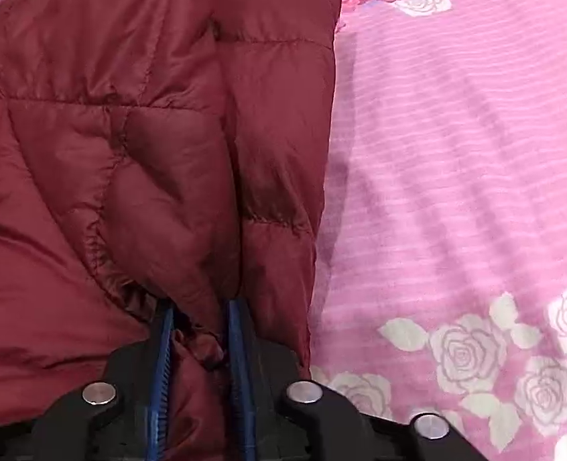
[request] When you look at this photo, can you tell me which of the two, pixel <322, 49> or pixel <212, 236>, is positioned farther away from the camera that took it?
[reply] Pixel <322, 49>, I'd say.
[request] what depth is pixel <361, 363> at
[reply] 0.124 m or so.
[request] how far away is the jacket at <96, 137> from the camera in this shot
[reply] That's 0.131 m.
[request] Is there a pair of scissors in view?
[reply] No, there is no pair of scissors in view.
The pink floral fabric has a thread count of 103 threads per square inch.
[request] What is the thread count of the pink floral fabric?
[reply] The thread count of the pink floral fabric is 103 threads per square inch.
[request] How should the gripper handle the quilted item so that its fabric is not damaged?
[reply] It should grasp a fold of the fabric gently and lift slowly to avoid snagging or tearing it.
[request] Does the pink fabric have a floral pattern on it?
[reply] Yes, the pink fabric is decorated with pale roses and leaves.
